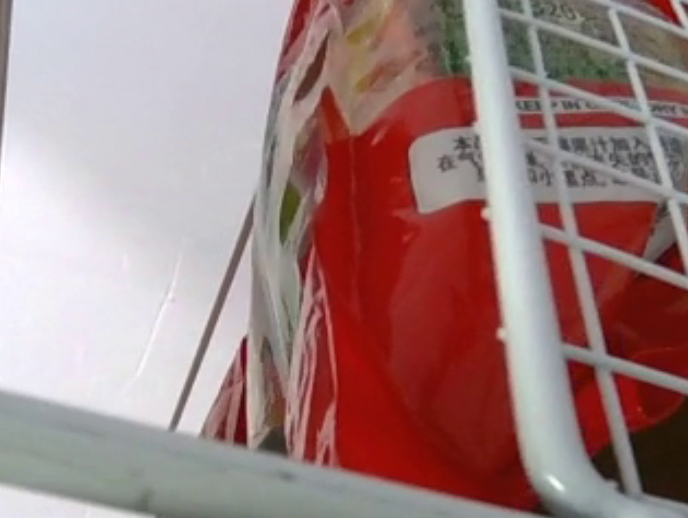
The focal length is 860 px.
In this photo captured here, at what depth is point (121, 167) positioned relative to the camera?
24.20 inches

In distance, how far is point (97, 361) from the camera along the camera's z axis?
24.53 inches

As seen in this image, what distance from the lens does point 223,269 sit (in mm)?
635

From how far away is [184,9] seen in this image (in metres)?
0.614

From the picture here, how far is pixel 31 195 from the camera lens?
23.79 inches

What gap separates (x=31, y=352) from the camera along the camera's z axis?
0.613 m

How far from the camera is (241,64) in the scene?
62.5 cm
